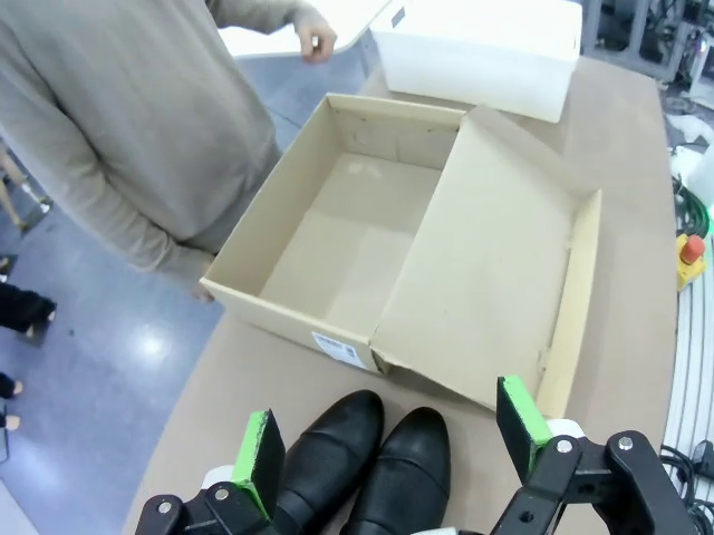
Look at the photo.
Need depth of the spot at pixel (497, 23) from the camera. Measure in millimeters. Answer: Around 696 mm.
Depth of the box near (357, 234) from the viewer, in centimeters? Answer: Around 57.3 cm.
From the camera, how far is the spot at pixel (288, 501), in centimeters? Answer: Around 33.8 cm.
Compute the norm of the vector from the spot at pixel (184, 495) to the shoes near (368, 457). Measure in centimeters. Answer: Around 24.9 cm.
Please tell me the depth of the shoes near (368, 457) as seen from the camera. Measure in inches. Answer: Around 15.7 in.
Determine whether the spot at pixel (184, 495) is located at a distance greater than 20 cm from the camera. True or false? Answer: True.
